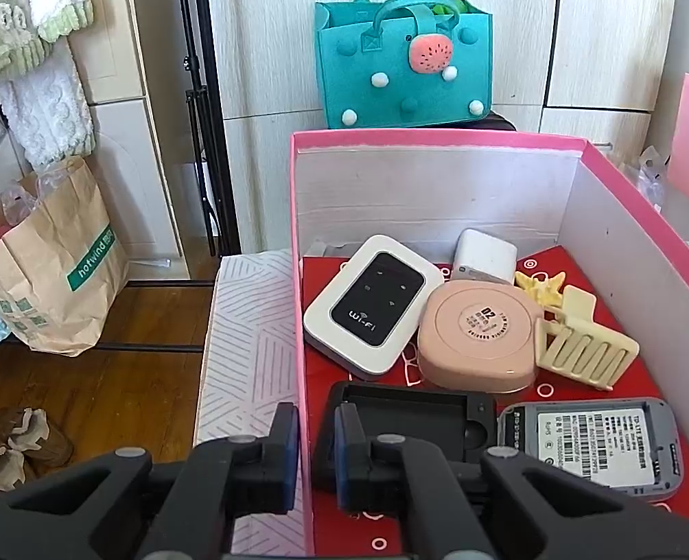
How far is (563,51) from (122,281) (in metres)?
1.110

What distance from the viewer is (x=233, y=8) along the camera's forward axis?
0.830m

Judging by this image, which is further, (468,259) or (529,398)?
(468,259)

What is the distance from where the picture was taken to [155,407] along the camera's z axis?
1.034 meters

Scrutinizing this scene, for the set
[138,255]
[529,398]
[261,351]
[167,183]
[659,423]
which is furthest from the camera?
[138,255]

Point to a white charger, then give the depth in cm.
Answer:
[486, 254], 33.9 cm

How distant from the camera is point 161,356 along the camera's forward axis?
3.738 ft

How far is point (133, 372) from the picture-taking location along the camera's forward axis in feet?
3.618

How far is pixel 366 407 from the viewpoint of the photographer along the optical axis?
261 mm

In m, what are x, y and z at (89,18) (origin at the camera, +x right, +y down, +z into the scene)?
(-0.463, -0.491, 0.775)

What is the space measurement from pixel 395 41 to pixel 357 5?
141 mm

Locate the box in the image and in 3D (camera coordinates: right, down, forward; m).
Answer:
(568, 176), at (0.158, -0.074, 0.333)

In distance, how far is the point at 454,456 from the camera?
23.1cm

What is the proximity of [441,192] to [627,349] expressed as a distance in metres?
0.159

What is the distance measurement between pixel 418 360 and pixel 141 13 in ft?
3.264

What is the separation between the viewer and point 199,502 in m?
0.073

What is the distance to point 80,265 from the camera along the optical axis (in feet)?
3.023

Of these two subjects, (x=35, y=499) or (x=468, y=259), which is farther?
(x=468, y=259)

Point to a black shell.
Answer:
(410, 423)

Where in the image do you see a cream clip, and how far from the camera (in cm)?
(585, 347), 24.2 cm

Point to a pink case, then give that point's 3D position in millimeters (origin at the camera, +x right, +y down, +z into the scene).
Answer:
[479,337], at (75, 31, 276)

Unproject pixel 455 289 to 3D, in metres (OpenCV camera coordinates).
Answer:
(0.067, 0.005, 0.305)

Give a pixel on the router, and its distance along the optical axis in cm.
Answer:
(369, 302), 30.6 cm
